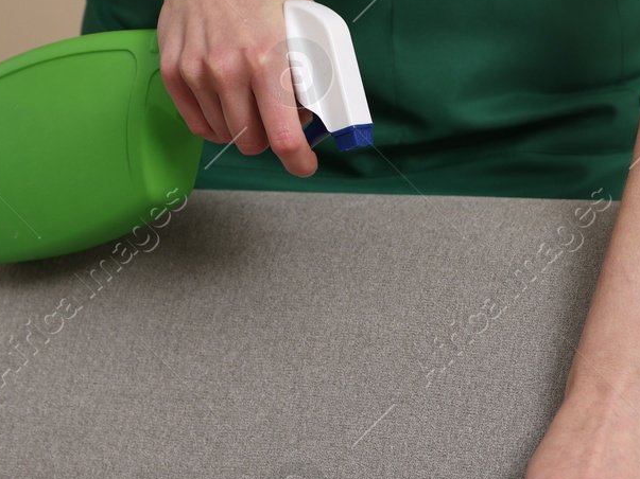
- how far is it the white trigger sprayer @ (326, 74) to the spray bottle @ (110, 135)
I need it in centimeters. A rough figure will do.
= 19
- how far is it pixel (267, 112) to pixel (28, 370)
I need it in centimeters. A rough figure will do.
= 27
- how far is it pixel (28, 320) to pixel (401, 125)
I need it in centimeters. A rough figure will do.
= 26
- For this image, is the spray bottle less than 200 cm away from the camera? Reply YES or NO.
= YES.
